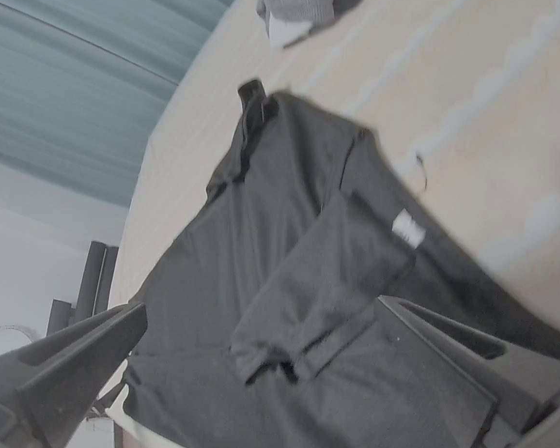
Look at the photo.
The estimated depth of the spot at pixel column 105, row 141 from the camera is 1.637 m.
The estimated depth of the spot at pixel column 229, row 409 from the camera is 0.198 m.
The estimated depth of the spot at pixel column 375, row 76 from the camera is 0.180 m.
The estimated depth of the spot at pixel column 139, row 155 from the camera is 1.851 m.
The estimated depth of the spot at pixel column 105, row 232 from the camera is 2.125 m.
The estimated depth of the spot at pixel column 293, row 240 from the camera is 0.201 m.
